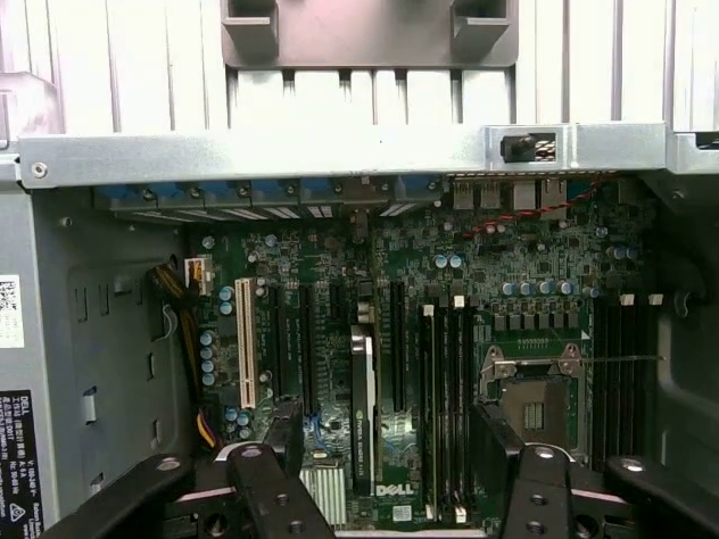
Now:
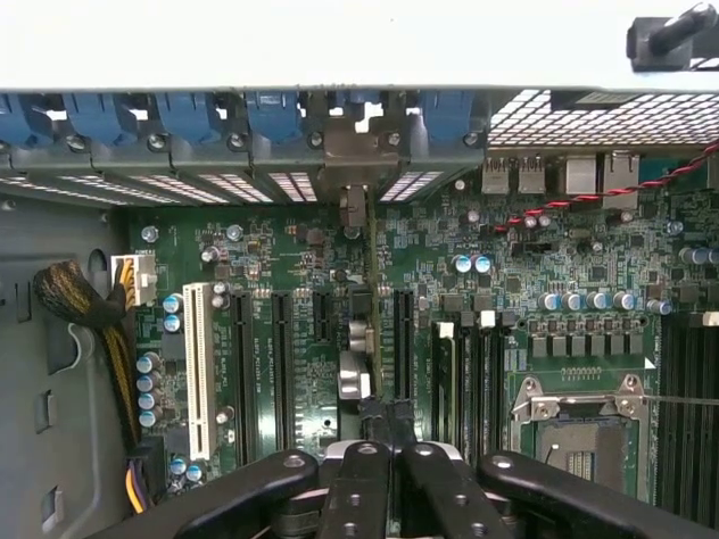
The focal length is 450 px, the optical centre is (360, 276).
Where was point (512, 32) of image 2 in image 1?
[441, 145]
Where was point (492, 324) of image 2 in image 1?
[462, 305]
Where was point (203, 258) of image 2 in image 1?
[248, 260]
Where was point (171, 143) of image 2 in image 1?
[251, 192]
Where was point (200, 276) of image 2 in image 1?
[246, 273]
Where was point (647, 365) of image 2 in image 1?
[584, 336]
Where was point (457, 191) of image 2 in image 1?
[436, 208]
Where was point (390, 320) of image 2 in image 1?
[387, 304]
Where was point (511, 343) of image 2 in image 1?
[479, 321]
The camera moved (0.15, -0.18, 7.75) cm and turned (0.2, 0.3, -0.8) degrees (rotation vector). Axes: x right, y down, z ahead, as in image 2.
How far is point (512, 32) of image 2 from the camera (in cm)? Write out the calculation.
Same point in image 1: (441, 145)
Lens distortion: small
Corrected for the turn = (441, 145) rotated by (-0.2, -0.3, 0.8) degrees = (440, 148)
Shift in y = 148 − 32 = 116 px
Pixels from centre = 148 − 276 = -128 px
Depth = (focal length × move down − pixels from centre × move ahead) / shift = (450 × (-0.18) − (-128) × 7.75) / 116 = (-81 − (-992)) / 116 = 911 / 116 = 7.9 cm
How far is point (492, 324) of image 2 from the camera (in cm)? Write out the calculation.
Same point in image 1: (462, 305)
Lens distortion: small
Corrected for the turn = (462, 305) rotated by (-0.2, -0.3, 0.8) degrees = (459, 308)
Shift in x = 459 − 492 = -33 px
Pixels from centre = 459 − 360 = 99 px
Depth = (focal length × move right − pixels from centre × move ahead) / shift = (450 × 0.15 − 99 × 7.75) / (-33) = (67.5 − 767.25) / (-33) = -699.75 / (-33) = 21.2 cm
